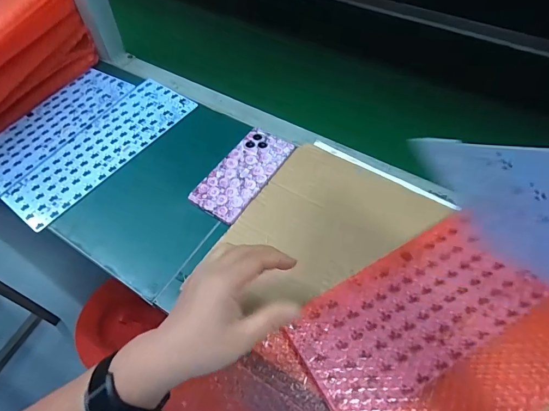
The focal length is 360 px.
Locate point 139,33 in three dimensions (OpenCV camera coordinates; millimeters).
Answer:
(-289, -367, 735)

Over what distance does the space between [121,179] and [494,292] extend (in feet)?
1.615

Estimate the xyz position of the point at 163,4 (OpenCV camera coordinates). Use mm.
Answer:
(-238, -429, 737)

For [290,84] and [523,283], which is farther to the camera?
[290,84]

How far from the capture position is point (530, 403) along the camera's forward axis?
0.339 metres

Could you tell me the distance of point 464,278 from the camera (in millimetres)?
409

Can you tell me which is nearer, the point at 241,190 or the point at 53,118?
the point at 241,190

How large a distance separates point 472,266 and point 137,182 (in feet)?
1.477

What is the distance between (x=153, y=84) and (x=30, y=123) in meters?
0.212

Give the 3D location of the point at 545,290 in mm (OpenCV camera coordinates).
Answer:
(289, 91, 403)

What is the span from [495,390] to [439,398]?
0.052 meters

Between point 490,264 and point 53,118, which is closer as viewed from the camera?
point 490,264

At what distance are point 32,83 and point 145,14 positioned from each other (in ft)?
0.960

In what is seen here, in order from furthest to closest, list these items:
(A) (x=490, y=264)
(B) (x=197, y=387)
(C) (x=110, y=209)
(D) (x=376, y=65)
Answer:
(D) (x=376, y=65), (C) (x=110, y=209), (A) (x=490, y=264), (B) (x=197, y=387)

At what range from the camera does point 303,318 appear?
14.83 inches

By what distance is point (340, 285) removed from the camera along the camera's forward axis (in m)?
0.398

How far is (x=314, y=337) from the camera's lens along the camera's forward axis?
0.366 m

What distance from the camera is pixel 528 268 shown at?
0.412m

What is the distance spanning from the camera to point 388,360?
1.172ft

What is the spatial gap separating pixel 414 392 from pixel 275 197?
27.3 cm

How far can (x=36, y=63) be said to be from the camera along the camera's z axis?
1.778ft

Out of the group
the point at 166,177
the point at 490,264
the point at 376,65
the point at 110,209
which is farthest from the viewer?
the point at 376,65

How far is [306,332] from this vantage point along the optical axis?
368 millimetres
